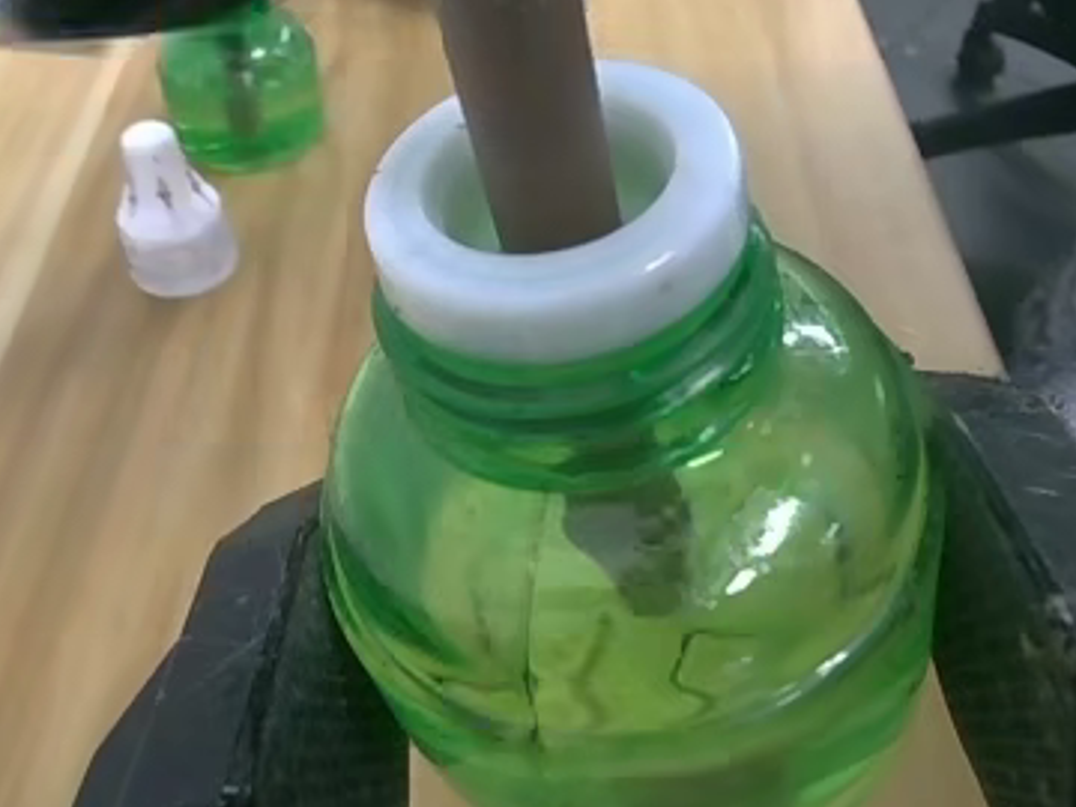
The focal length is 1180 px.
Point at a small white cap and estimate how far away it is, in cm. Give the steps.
Pixel: (171, 216)
Edge pixels: (138, 124), (194, 294)
Apparent size = sqrt((194 - 138)**2 + (294 - 124)**2) = 179 px
Physical size ~ 4.7 cm
Depth = focal length * physical size / apparent size = 1180 * 4.7 / 179 = 31.0 cm
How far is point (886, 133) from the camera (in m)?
0.356
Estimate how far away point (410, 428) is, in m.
0.076
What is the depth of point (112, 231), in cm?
33.4
